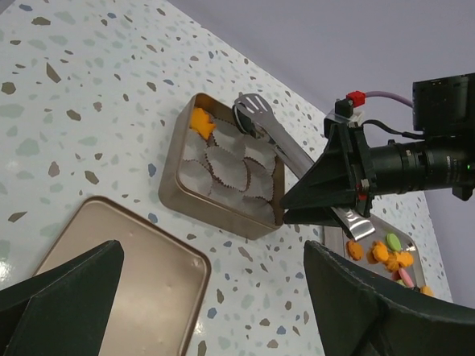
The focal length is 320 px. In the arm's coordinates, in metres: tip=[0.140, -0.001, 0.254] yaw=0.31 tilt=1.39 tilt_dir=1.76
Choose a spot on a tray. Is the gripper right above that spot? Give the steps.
Tray: at (165, 274)
Going straight down, the gripper lands at: (90, 315)
Error right in the picture: about 0.079 m
Error up in the picture: about 0.056 m
Picture right, in the arm's axes = (cos(yaw), sin(yaw)) = (cos(0.31), sin(0.31)) = (0.952, 0.305)
Picture up, in the arm's axes = (-sin(yaw), cos(yaw)) = (-0.305, 0.952)
Move = error right * picture right + error up * picture up = 0.079 * (0.952, 0.305) + 0.056 * (-0.305, 0.952) = (0.058, 0.077) m
Target = tip + move = (0.140, -0.001) + (0.058, 0.077) = (0.198, 0.076) m
Distance to move = sqrt(0.058^2 + 0.077^2) = 0.096 m
Lined up (within 0.02 m)? 0.096 >= 0.02, so no
